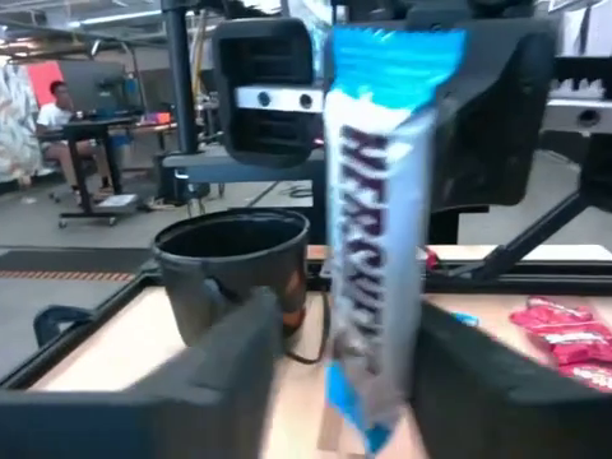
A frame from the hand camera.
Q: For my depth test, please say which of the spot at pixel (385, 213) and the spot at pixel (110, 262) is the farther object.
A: The spot at pixel (110, 262).
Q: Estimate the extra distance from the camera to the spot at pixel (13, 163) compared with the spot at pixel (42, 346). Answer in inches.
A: 183.5 inches.
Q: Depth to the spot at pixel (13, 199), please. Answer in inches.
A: 198.7 inches.
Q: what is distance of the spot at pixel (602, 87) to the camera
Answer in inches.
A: 5.4 inches.
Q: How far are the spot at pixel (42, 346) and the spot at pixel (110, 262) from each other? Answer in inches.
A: 109.2 inches.
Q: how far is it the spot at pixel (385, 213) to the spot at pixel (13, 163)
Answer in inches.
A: 251.5 inches.
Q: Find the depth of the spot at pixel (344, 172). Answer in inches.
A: 3.1 inches.
